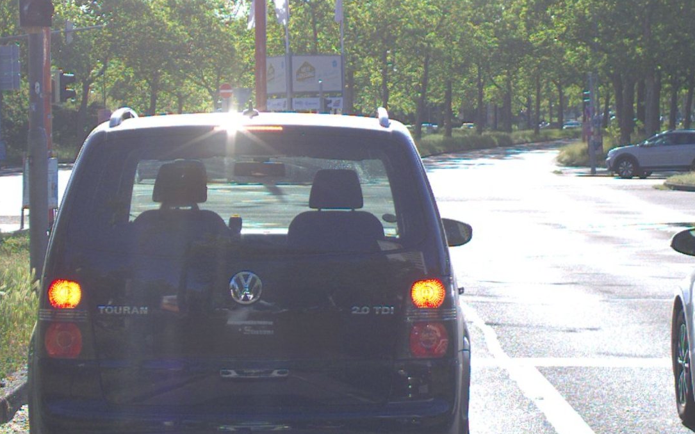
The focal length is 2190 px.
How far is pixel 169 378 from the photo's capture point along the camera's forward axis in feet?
26.2

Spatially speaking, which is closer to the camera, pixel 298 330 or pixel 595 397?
pixel 298 330

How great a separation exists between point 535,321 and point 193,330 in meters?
11.3

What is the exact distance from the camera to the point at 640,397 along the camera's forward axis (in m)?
13.2

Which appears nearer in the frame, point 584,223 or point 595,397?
point 595,397

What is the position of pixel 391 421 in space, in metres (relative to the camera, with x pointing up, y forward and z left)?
(-0.74, 8.04, -0.16)

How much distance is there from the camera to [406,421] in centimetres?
801

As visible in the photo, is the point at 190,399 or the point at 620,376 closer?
the point at 190,399

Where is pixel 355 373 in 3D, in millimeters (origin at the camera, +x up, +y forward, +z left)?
(-566, 8001, -31)

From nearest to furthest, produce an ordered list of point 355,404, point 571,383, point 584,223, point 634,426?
point 355,404
point 634,426
point 571,383
point 584,223

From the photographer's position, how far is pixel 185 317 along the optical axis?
315 inches

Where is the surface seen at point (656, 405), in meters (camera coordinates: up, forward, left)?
(-1.09, 12.80, -1.79)

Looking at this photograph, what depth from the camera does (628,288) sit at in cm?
2319

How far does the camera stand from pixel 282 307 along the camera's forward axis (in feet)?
26.2

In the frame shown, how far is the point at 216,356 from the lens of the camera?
806cm

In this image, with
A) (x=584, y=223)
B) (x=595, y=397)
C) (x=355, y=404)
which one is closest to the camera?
(x=355, y=404)

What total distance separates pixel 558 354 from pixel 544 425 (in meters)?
3.70

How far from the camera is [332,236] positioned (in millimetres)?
9754

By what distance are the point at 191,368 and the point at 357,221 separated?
81 cm

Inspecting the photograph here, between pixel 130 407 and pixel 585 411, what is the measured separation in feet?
16.2

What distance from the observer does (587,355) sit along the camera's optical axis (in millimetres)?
15678

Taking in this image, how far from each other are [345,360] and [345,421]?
8.7 inches

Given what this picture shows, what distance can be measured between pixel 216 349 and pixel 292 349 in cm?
28
